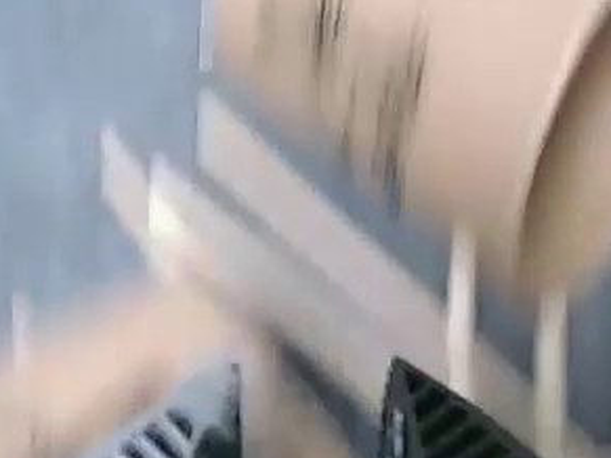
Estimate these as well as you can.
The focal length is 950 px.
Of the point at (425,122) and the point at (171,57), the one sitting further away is the point at (171,57).
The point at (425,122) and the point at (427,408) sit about 0.081 m from each other.
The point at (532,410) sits 0.201 m from the camera.
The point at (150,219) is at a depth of 0.234 m.
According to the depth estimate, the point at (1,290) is 0.224 m from the camera.
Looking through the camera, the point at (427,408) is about 0.121 m away.
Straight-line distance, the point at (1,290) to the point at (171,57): 0.081 m.
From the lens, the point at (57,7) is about 0.276 m away.
